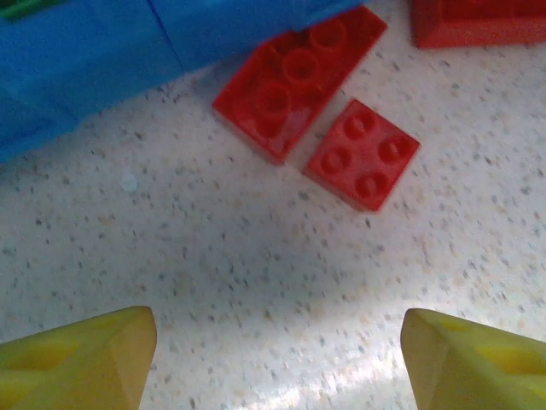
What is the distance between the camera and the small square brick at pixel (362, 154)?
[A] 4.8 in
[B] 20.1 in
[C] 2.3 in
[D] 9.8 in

[A] 4.8 in

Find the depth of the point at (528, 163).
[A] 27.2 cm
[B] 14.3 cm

[B] 14.3 cm

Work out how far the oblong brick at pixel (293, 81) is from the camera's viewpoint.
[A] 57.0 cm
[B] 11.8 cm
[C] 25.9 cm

[B] 11.8 cm

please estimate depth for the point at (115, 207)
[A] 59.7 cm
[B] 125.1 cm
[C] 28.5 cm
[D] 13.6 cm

[D] 13.6 cm

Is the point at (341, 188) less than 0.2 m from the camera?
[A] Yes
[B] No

[A] Yes

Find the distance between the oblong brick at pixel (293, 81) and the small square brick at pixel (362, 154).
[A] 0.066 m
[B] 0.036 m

[B] 0.036 m

